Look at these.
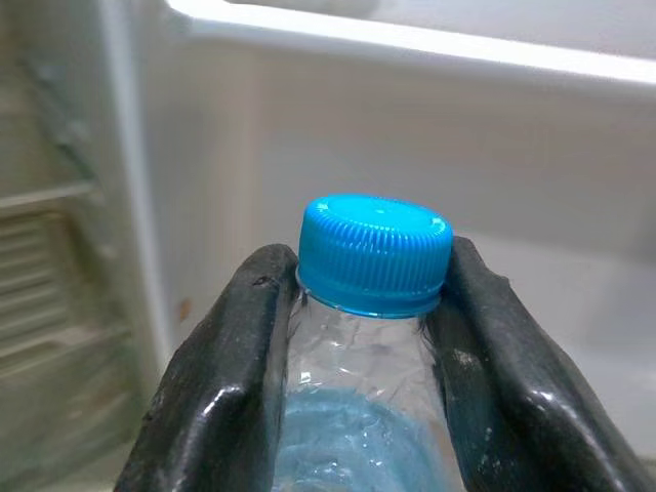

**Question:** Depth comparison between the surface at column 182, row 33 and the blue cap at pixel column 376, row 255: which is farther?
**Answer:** surface at column 182, row 33

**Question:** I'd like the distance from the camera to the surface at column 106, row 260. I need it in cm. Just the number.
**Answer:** 43.9

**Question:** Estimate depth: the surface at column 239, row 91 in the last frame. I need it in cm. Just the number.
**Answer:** 19.1

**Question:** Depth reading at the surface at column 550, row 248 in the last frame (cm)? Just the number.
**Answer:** 23.6

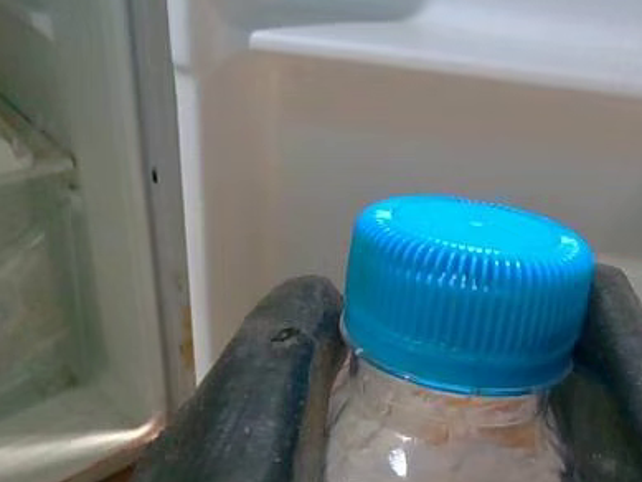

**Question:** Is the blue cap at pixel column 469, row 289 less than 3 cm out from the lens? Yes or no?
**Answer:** no

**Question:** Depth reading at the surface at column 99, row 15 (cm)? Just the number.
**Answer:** 41.9

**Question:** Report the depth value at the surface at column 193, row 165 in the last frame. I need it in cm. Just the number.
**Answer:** 33.0

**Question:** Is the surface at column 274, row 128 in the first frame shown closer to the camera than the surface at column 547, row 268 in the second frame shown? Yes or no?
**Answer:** no

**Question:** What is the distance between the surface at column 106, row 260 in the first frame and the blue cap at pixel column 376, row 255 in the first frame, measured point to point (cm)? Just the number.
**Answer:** 44.0

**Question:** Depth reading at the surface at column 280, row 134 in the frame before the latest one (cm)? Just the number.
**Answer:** 22.3

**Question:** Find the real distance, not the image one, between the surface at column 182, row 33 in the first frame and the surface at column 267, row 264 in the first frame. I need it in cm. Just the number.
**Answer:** 10.7

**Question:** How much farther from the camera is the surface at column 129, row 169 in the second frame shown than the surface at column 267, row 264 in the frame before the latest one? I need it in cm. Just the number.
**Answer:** 37.9

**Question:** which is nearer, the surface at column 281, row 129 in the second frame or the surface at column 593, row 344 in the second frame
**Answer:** surface at column 593, row 344 in the second frame

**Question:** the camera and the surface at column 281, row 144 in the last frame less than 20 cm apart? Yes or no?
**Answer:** no

